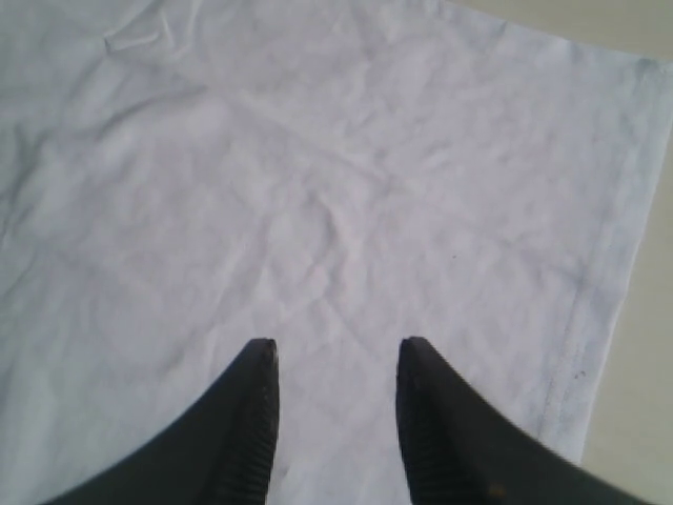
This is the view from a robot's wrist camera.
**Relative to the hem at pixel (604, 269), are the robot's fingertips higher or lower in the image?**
lower

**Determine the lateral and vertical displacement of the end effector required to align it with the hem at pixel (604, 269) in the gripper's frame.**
right: 13.8 cm, down: 3.8 cm

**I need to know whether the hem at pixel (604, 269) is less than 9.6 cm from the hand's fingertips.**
no

